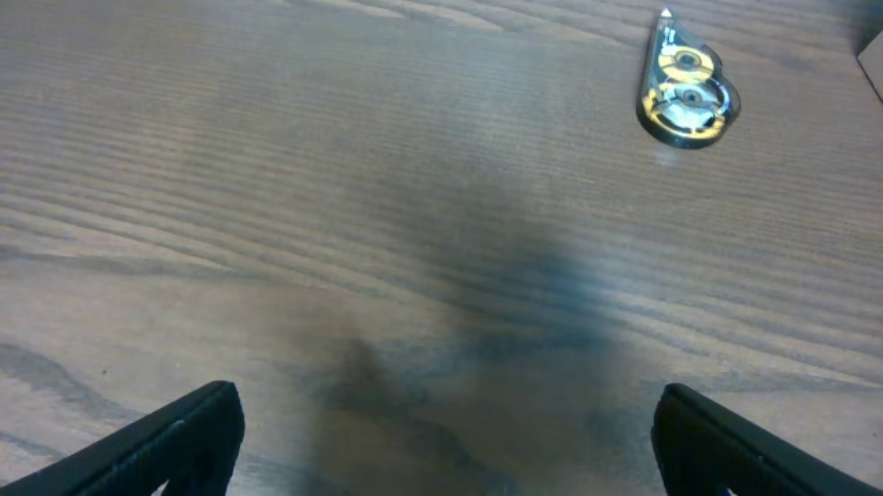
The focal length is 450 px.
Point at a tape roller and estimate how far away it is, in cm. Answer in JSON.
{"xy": [687, 98], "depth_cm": 22.5}
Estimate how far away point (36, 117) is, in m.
0.236
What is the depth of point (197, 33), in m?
0.268
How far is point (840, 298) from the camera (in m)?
0.189
